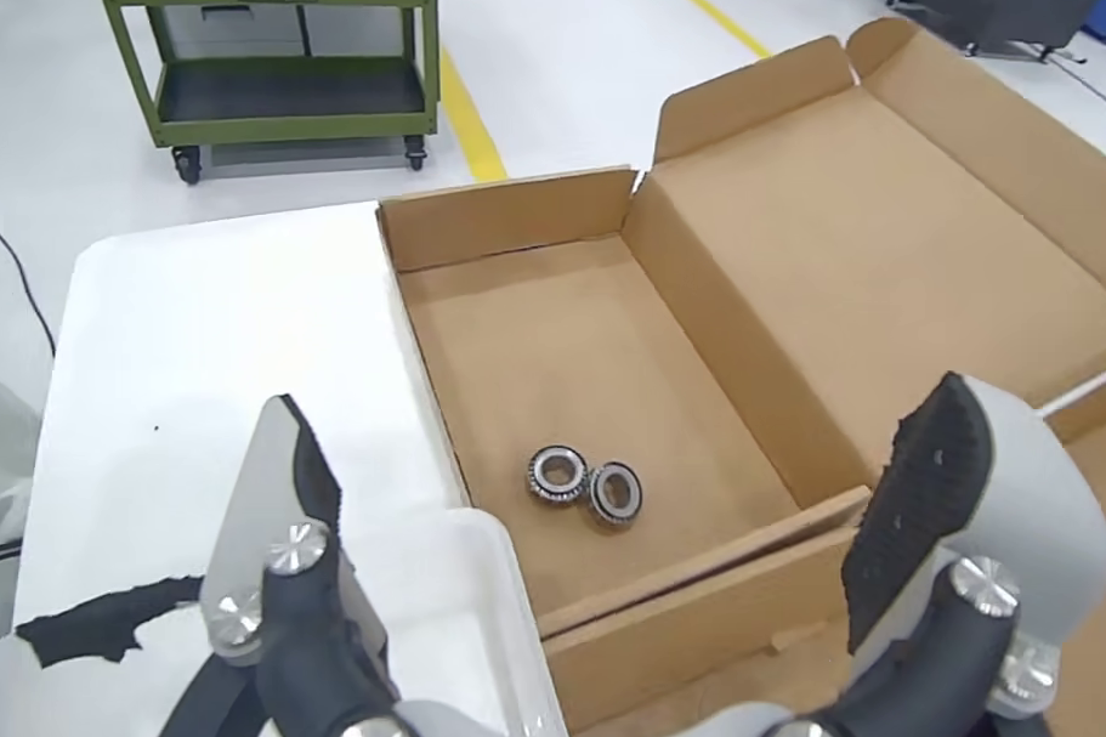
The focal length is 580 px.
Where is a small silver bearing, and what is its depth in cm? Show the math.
Position in the image: (556, 471)
Edges: (557, 444), (557, 504)
Apparent size = 504 - 444 = 60 px
True size ≈ 3.6 cm
Depth = focal length · true size / apparent size = 580 · 3.6 / 60 = 34.8 cm
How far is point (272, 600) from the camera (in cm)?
7.7
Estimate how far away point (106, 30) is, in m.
1.701
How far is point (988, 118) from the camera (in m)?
0.417
